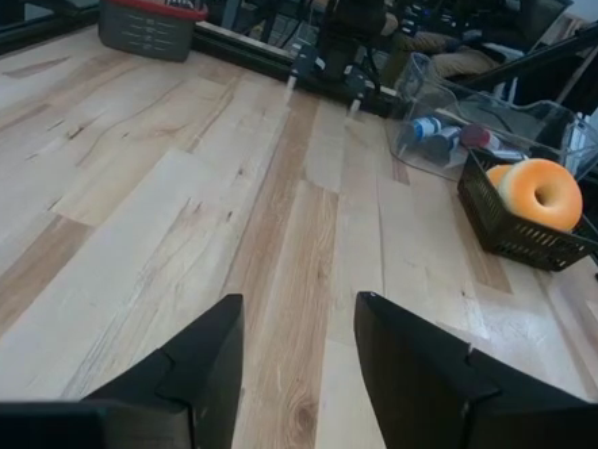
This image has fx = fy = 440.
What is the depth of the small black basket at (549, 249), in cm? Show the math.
Real size: about 14.9 cm
Opposite edges: (460, 181), (575, 262)
Size in the image = sqrt((575 - 460)^2 + (262 - 181)^2) = 141 px
Distance from the camera = focal length * real size / size in the image = 440 * 14.9 / 141 = 46.5 cm
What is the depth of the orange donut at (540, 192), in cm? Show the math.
Real size: about 5.8 cm
Opposite edges: (533, 219), (554, 162)
Size in the image = sqrt((554 - 533)^2 + (219 - 162)^2) = 61 px
Distance from the camera = focal length * real size / size in the image = 440 * 5.8 / 61 = 41.8 cm
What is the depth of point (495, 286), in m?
0.408
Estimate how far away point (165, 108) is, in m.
0.500
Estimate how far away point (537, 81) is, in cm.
68.0
